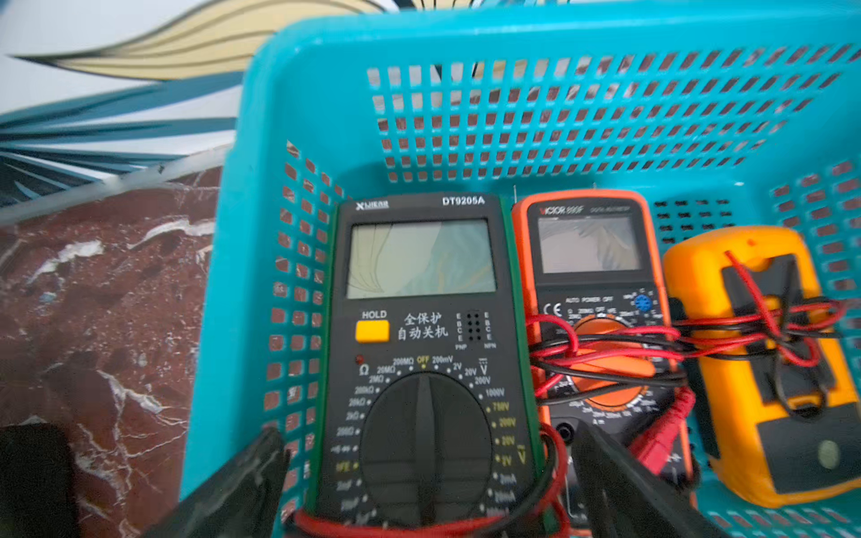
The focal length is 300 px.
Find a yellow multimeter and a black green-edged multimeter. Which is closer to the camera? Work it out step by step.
Yellow multimeter: at (755, 372), depth ≈ 16.1 cm
Black green-edged multimeter: at (419, 326), depth ≈ 11.8 cm
Compare the depths: 11.8 < 16.1
Answer: black green-edged multimeter
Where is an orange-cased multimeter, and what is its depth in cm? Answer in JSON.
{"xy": [592, 260], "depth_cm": 17.0}
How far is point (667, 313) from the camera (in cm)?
16.3
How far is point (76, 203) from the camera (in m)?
0.250
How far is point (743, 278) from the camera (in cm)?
15.7
